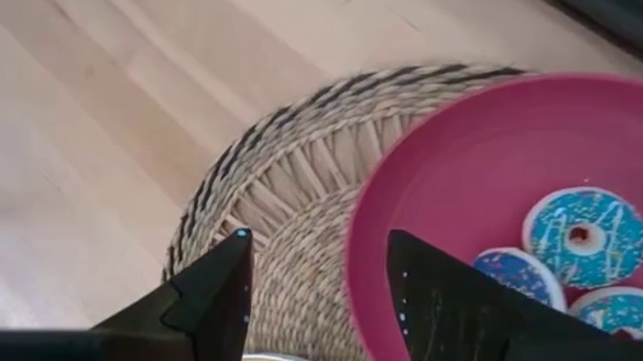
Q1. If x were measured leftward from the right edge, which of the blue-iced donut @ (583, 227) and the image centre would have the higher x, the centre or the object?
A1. the centre

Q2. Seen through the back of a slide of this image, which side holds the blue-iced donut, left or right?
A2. left

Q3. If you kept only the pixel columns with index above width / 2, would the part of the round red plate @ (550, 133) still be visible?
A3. yes

